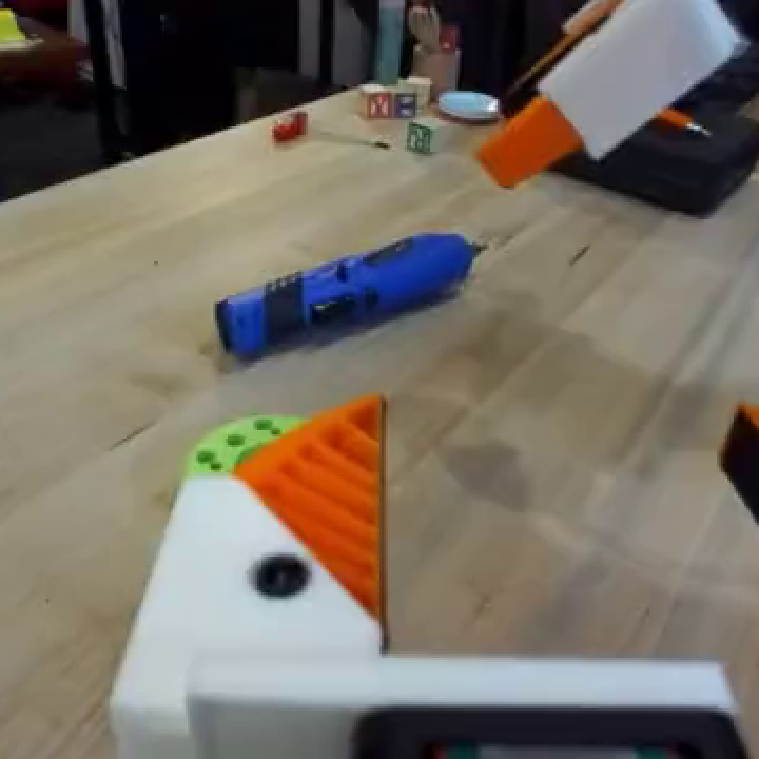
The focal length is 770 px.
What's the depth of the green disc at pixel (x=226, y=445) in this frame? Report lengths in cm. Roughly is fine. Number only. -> 40
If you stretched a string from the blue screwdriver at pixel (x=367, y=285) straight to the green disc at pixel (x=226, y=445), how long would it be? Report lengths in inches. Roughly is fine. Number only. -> 7
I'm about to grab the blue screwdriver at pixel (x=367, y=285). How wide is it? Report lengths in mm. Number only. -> 43
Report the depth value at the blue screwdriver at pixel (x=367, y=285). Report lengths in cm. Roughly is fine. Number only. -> 52
